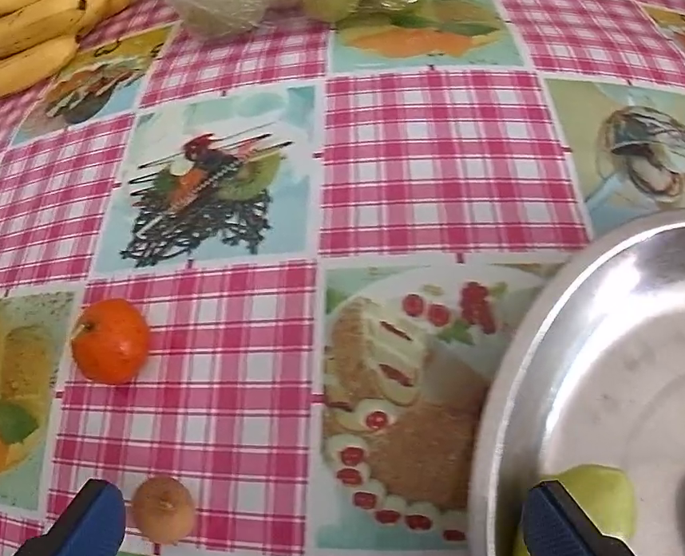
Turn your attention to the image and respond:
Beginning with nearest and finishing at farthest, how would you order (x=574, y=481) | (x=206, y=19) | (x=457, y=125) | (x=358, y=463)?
(x=574, y=481) → (x=358, y=463) → (x=457, y=125) → (x=206, y=19)

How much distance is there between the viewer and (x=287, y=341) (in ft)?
0.657

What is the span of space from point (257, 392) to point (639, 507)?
161mm

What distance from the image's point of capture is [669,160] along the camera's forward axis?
0.220 metres

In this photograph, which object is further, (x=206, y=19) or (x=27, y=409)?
(x=206, y=19)

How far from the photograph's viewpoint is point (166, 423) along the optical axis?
19.0 centimetres

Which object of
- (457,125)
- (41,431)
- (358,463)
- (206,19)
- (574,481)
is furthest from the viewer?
(206,19)

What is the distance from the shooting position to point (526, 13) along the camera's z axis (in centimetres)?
29.6

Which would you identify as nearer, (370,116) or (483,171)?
(483,171)

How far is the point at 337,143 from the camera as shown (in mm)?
248

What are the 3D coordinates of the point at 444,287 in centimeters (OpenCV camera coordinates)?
(4.2, 0.3, 20.1)

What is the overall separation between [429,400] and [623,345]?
86mm

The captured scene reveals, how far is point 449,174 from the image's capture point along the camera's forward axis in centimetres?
23.1

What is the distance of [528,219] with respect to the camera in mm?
213

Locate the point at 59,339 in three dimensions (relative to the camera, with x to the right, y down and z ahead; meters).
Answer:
(-0.144, 0.027, 0.218)

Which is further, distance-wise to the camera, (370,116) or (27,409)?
(370,116)

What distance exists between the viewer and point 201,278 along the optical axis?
220 mm

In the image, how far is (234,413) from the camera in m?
0.188

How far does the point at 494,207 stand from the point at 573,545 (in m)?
0.166

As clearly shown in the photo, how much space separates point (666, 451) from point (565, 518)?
0.110 m

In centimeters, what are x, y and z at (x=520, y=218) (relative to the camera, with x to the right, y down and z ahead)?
(8.1, -2.9, 21.4)

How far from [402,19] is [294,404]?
0.866 ft

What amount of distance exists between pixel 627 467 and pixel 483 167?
0.496 feet
